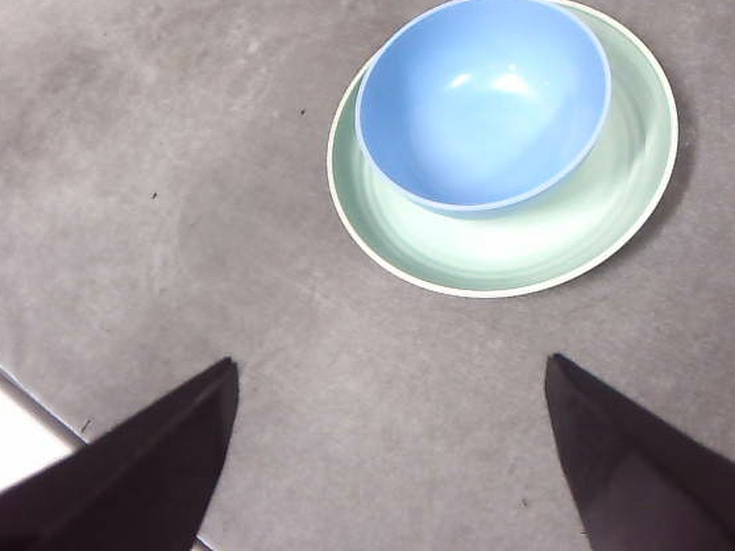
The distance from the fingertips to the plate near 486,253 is 225 millimeters.
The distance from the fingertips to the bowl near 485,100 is 295 millimeters.
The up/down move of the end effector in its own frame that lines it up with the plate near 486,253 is 62 millimeters down.
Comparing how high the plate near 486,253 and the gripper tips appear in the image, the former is higher.
